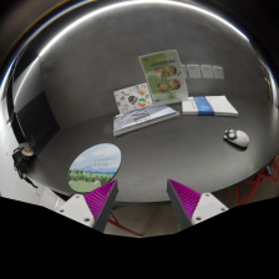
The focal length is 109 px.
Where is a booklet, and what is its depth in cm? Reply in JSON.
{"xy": [143, 119], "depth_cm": 50.3}
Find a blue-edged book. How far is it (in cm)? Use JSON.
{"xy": [210, 106], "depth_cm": 43.6}
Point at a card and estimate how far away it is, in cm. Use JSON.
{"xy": [132, 96], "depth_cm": 62.9}
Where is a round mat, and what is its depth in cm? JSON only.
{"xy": [95, 166], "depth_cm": 32.8}
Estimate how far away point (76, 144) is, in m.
0.502
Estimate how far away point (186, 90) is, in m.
0.536
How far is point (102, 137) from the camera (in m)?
0.486
